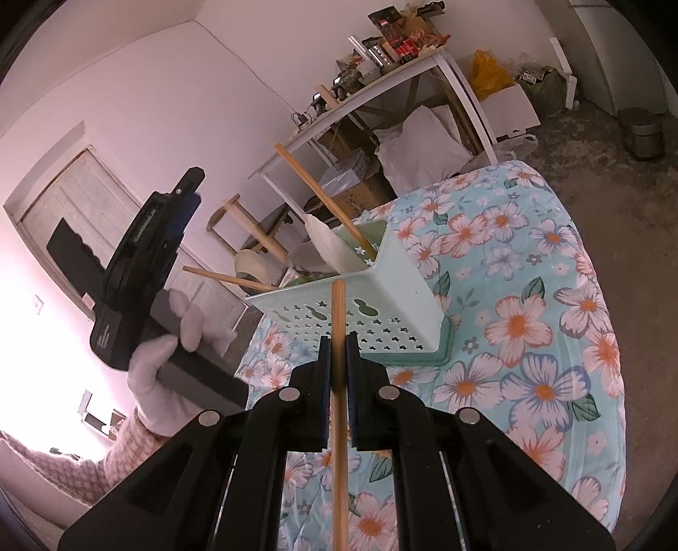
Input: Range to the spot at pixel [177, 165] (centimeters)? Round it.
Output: 155 cm, roughly.
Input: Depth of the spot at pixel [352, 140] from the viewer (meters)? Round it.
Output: It's 1.84 m away.
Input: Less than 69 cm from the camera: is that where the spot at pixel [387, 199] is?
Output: no
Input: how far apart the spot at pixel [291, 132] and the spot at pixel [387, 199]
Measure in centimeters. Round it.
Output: I get 143 cm.
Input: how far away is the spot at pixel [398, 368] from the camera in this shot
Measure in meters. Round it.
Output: 0.26 m, roughly.
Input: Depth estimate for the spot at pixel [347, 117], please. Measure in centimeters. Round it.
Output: About 190 cm from the camera.
